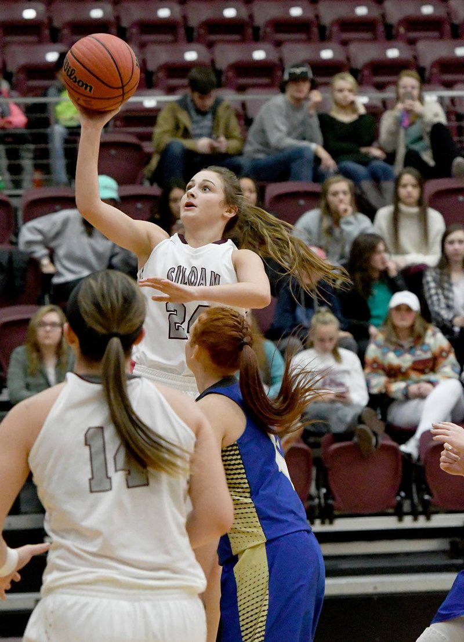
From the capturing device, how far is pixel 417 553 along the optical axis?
39.2ft

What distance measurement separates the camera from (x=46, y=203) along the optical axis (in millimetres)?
14341

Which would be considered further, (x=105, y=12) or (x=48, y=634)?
(x=105, y=12)

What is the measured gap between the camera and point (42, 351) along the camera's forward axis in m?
11.8

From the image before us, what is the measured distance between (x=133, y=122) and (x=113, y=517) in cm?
1434

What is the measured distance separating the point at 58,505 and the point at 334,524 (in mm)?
7551

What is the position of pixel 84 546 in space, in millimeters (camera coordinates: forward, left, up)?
(4204, 332, -508)

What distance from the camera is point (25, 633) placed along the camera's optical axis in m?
4.46

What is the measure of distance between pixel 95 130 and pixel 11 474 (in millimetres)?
2351

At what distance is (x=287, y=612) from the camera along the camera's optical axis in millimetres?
5878

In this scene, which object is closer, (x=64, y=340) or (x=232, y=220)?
(x=232, y=220)

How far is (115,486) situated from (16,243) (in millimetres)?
10623

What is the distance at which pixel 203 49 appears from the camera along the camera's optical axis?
64.0 ft

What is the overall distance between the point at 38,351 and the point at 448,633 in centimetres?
560

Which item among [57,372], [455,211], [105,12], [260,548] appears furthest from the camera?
[105,12]

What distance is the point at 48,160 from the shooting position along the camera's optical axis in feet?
52.2

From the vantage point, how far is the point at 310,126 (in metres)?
15.6

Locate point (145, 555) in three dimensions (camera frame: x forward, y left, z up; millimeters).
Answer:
(4222, 195, -530)

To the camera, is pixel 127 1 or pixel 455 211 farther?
pixel 127 1

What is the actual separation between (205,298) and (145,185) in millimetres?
10015

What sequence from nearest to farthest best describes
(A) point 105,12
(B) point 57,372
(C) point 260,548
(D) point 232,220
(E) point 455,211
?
(C) point 260,548 → (D) point 232,220 → (B) point 57,372 → (E) point 455,211 → (A) point 105,12

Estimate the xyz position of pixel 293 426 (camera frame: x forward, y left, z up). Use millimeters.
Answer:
(6472, -212, -366)

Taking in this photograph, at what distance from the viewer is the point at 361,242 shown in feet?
43.7
